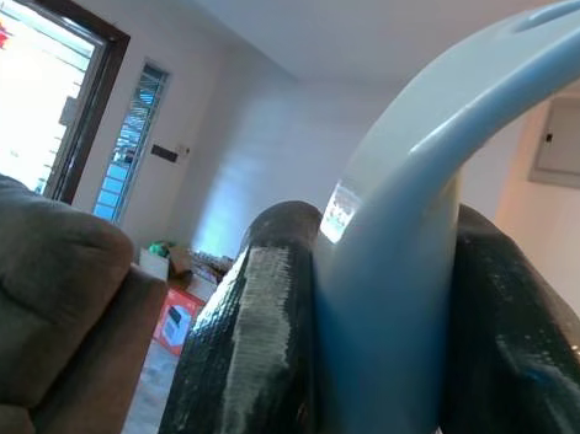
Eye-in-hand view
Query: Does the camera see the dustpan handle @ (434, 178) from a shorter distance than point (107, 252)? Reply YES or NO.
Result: YES
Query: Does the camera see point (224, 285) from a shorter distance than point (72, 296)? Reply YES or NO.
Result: YES
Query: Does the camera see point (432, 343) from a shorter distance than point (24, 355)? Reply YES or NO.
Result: YES
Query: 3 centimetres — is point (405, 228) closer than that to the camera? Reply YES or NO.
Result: NO
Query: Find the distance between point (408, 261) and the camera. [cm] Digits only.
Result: 6.3
